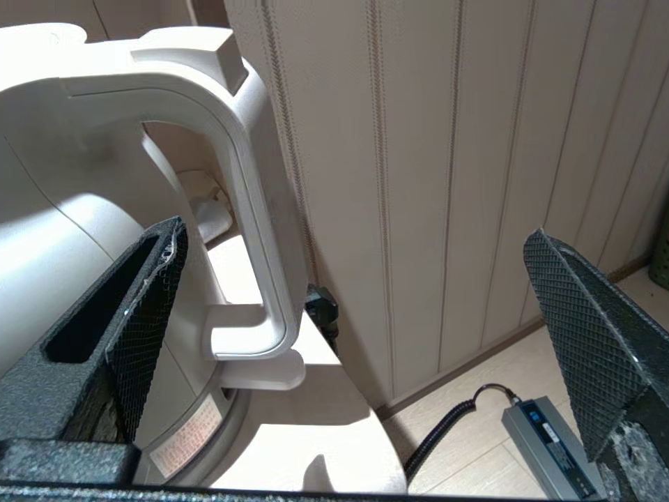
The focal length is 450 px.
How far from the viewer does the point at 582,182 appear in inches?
33.40

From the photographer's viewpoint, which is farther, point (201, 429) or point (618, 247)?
point (618, 247)

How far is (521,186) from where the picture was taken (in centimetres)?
77.5

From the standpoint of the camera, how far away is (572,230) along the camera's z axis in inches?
37.23

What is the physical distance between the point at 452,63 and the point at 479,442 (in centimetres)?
79.7

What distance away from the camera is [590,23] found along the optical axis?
24.12 inches

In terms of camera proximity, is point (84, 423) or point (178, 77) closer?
point (84, 423)

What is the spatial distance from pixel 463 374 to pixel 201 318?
1029mm

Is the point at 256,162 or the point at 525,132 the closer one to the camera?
the point at 256,162

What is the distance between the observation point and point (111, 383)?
7.7cm

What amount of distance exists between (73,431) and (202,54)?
10.4 centimetres

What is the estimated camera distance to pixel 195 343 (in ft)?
0.675

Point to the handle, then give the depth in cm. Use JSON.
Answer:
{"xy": [256, 208], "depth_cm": 15.4}

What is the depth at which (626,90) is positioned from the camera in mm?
737

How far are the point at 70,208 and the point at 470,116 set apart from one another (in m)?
0.572

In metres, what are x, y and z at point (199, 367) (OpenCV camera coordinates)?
(-0.065, 0.056, 0.213)

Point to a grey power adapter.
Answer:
(546, 439)

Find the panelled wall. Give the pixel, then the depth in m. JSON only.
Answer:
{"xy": [462, 173], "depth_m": 0.687}

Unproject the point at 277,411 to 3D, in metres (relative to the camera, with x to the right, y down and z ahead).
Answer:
(-0.032, 0.090, 0.248)

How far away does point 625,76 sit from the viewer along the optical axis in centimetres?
71.3
